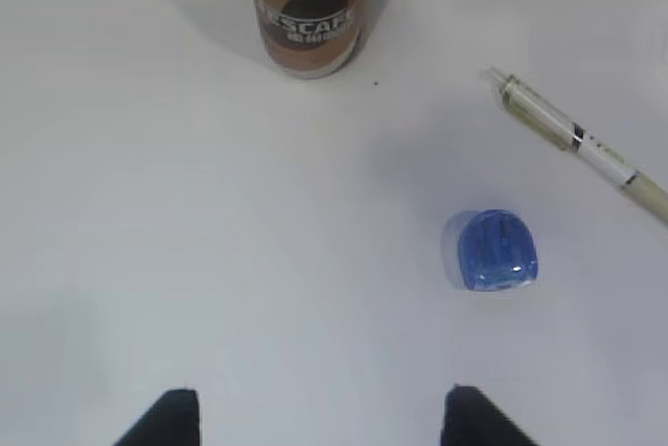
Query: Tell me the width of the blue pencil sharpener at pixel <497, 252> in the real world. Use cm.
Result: The blue pencil sharpener at pixel <497, 252> has a width of 3.7 cm.
